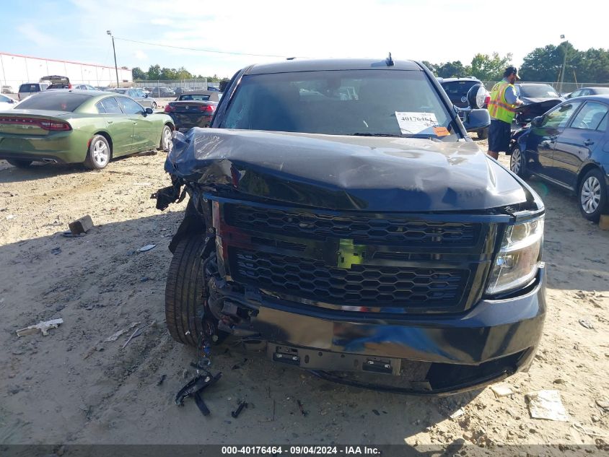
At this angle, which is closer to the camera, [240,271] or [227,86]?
[240,271]

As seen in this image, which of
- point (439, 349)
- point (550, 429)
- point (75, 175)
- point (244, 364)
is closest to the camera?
point (439, 349)

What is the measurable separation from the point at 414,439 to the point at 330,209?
1365mm

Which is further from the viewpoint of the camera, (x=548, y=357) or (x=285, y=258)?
(x=548, y=357)

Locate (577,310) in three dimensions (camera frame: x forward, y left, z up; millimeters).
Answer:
(3717, -2314, -691)

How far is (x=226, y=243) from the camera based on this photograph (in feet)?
7.27

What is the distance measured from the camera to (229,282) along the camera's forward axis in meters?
2.26

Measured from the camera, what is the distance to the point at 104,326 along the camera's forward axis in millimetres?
3362

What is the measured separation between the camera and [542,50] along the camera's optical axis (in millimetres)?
64842

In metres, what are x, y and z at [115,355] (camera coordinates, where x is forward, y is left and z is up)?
(3.01, 1.30, -0.87)

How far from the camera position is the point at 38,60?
60.6 meters

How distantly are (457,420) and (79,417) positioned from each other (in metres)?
2.14

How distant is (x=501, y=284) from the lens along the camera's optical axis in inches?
81.5

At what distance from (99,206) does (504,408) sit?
19.2 feet

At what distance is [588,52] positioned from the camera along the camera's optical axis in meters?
60.3

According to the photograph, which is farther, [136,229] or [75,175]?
[75,175]

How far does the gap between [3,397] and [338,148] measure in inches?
96.9

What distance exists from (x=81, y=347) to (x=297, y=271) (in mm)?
1954

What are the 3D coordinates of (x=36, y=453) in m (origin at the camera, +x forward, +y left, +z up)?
(2.23, 1.36, -1.15)

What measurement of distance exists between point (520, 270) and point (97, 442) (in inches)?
91.4

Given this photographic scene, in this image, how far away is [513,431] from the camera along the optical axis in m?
2.41

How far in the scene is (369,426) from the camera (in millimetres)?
2422

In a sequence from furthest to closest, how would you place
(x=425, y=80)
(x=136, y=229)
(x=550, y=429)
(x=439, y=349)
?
(x=136, y=229)
(x=425, y=80)
(x=550, y=429)
(x=439, y=349)
